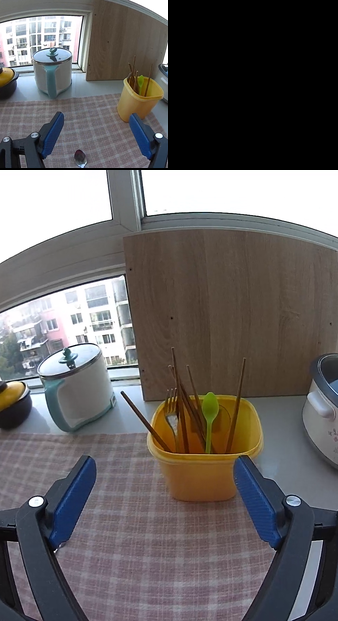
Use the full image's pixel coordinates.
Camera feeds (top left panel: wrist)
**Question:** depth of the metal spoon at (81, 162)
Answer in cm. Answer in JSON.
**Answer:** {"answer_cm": 23.0}

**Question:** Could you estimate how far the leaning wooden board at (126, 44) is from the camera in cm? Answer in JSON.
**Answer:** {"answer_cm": 48.8}

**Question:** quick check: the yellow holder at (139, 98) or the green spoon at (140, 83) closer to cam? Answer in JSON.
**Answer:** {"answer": "yellow holder"}

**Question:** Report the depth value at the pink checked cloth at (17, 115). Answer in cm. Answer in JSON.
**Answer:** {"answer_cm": 32.7}

